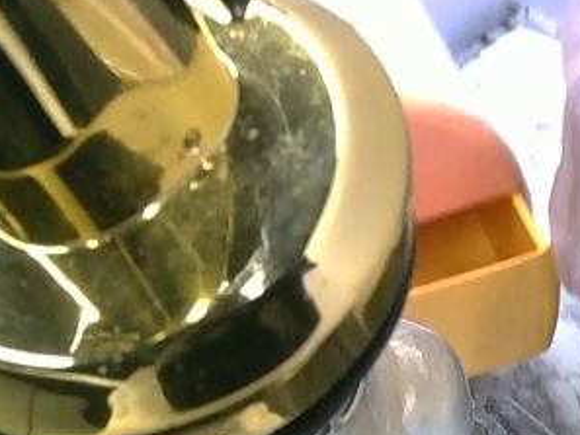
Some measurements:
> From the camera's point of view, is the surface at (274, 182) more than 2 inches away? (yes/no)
Yes.
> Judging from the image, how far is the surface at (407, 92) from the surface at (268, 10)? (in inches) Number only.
10
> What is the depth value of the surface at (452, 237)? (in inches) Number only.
17
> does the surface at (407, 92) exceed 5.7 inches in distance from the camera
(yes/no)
Yes.
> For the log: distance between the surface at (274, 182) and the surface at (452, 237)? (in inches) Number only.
15
